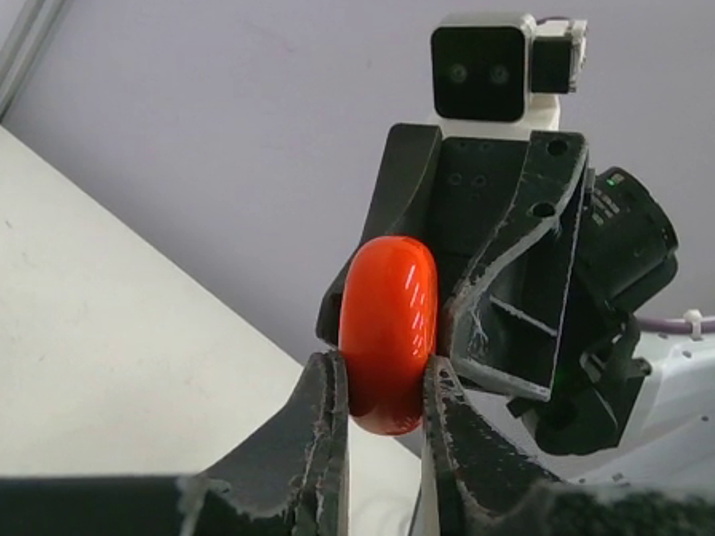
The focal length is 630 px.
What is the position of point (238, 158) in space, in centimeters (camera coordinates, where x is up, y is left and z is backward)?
(13.3, 14.5, -78.1)

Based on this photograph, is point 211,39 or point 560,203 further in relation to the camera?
point 211,39

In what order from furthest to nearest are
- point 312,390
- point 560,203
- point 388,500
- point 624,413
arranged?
point 388,500 → point 624,413 → point 560,203 → point 312,390

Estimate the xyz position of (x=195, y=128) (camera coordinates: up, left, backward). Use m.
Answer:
(0.171, 0.199, -0.788)

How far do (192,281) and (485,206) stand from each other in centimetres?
58.6

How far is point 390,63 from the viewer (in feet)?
2.37

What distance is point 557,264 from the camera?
22.3cm

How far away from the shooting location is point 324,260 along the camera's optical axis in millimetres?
777

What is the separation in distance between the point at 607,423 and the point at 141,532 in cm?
33.9

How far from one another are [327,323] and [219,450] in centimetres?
40.9

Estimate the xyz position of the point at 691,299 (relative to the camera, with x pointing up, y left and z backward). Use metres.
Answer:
(-0.035, -0.375, -0.680)

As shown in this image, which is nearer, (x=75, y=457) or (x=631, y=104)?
(x=75, y=457)

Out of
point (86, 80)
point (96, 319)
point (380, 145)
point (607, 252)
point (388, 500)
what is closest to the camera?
point (607, 252)

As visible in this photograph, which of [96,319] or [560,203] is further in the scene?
[96,319]

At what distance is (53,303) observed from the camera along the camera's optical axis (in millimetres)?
570

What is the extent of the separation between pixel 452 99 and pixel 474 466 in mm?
221

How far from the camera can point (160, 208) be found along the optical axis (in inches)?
31.99

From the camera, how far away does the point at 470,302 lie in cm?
16.9

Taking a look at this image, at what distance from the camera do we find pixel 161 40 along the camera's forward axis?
2.560ft

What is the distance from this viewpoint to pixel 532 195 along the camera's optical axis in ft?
0.71

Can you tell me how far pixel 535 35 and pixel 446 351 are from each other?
0.16 meters

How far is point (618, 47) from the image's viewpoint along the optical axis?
66.1 cm

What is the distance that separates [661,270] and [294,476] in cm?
29.0
